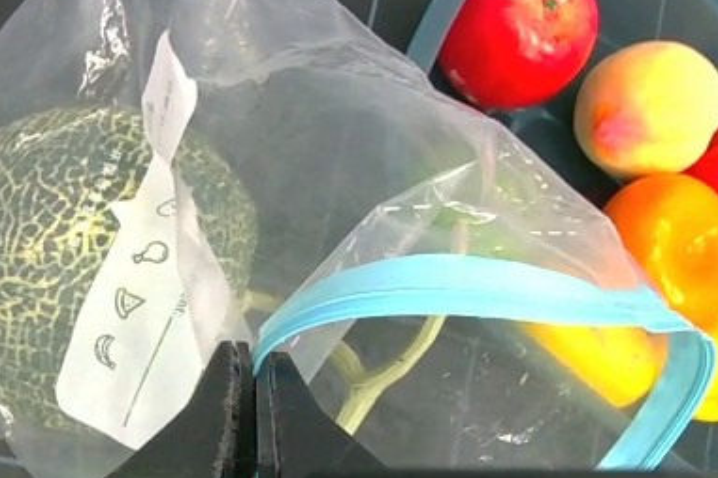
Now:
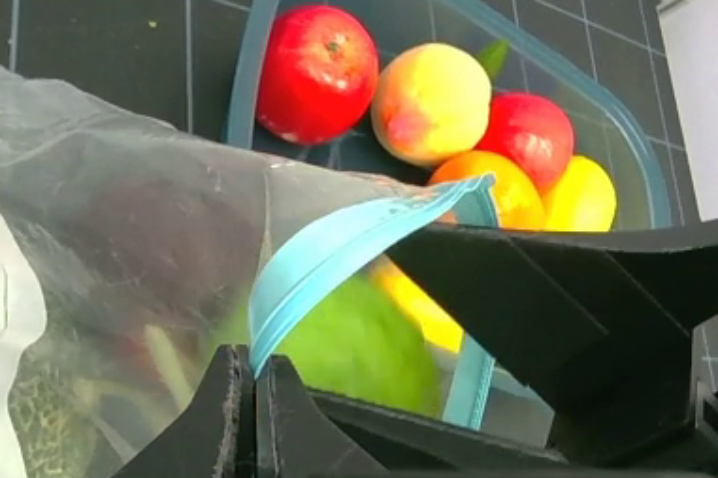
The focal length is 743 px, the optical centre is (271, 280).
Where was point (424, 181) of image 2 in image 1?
[609, 195]
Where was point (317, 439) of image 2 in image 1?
on the gripper
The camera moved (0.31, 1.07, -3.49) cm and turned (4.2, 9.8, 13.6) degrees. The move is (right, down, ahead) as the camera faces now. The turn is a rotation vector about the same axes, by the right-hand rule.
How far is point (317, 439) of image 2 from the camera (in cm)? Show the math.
Same point in image 1: it moves with the camera, so can't triangulate
Depth by eye ~ 9.8 cm
